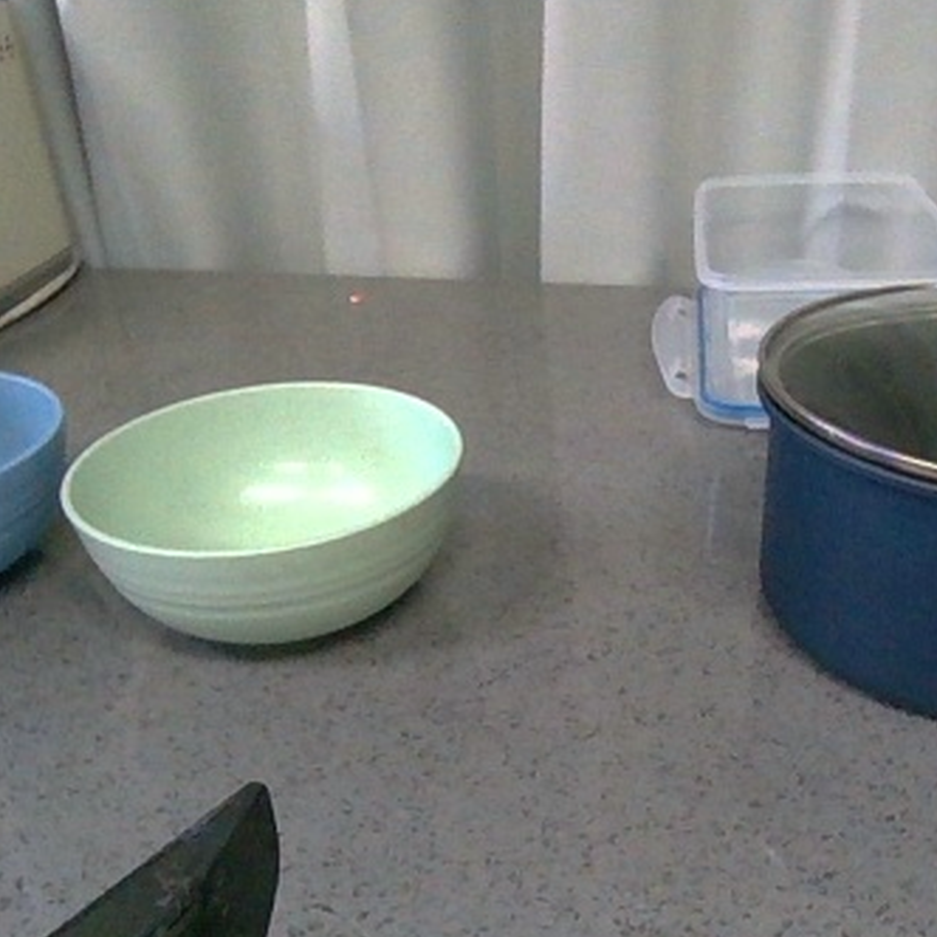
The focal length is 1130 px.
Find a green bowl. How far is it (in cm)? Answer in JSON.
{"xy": [263, 515], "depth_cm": 43.1}
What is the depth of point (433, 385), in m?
0.59
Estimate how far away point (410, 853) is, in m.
0.30
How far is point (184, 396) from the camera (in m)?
0.58
